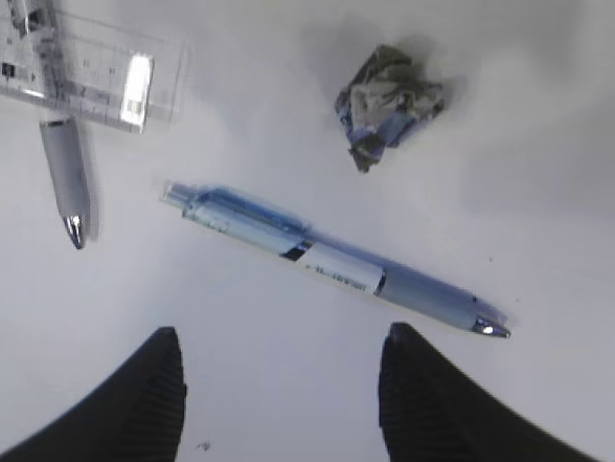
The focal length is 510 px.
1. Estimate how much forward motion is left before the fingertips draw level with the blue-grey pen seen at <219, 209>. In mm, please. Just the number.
91
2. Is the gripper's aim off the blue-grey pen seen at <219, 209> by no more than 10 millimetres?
no
